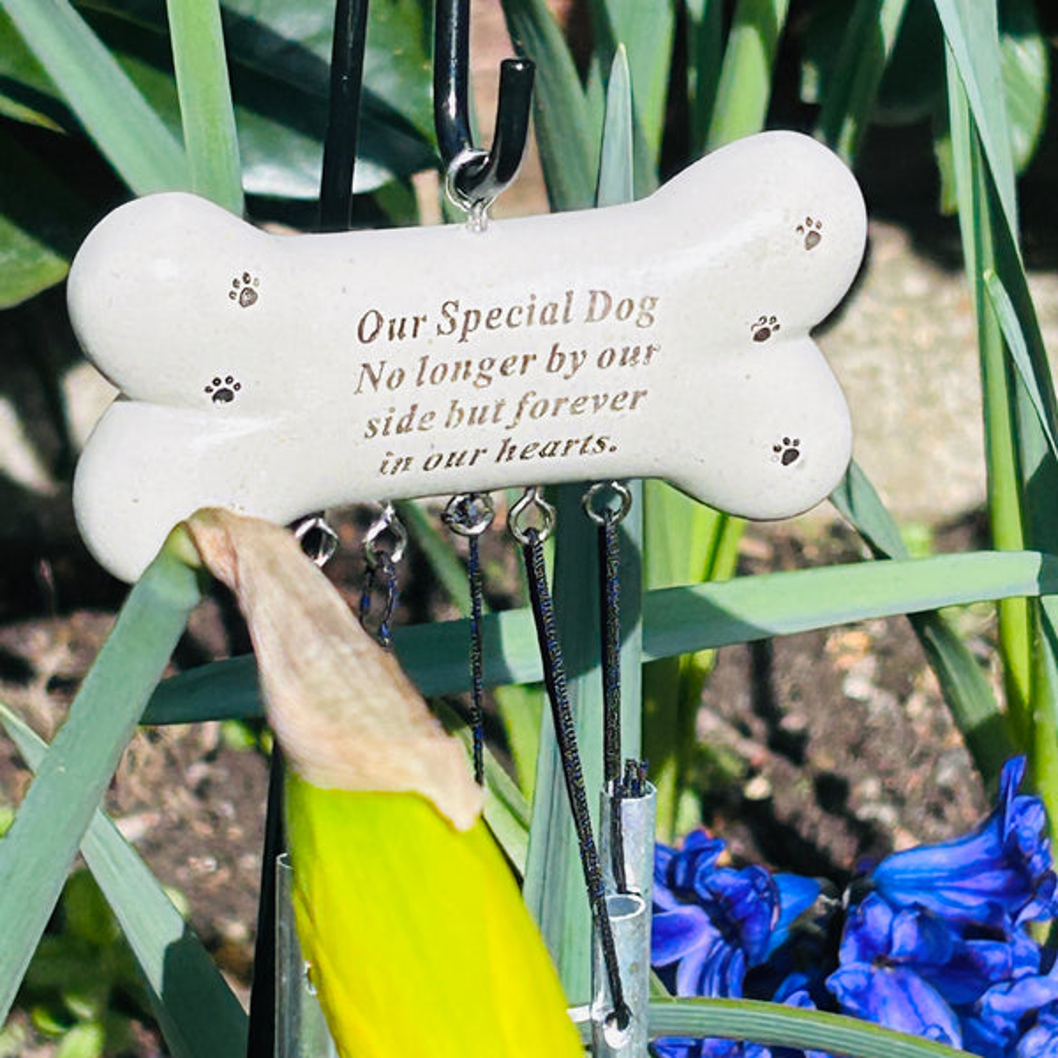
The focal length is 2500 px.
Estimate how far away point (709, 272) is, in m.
0.388
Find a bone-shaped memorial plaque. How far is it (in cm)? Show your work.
Location: (471, 351)
Endpoints: (119, 387), (831, 309)
Size in the image = sqrt((831 - 119)^2 + (387 - 309)^2) = 716 px
Physical size: about 11.0 cm
Depth = focal length * physical size / size in the image = 2500 * 11.0 / 716 = 38.4 cm
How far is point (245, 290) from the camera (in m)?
0.370
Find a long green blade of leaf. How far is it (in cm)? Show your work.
Location: (579, 665)
Endpoints: (572, 997), (621, 59)
Size in the image = sqrt((621 - 572)^2 + (997 - 59)^2) = 939 px
Physical size: about 17.5 cm
Depth = focal length * physical size / size in the image = 2500 * 17.5 / 939 = 46.6 cm
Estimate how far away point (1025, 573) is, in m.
0.507
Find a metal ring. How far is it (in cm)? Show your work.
Location: (461, 196)
Endpoints: (461, 150), (475, 230)
Size in the image = sqrt((475 - 461)^2 + (230 - 150)^2) = 81 px
Physical size: about 1.2 cm
Depth = focal length * physical size / size in the image = 2500 * 1.2 / 81 = 37.0 cm
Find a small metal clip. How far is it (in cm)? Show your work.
Location: (378, 533)
Endpoints: (376, 565), (392, 505)
Size in the image = sqrt((392 - 376)^2 + (565 - 505)^2) = 62 px
Physical size: about 1.0 cm
Depth = focal length * physical size / size in the image = 2500 * 1.0 / 62 = 40.3 cm
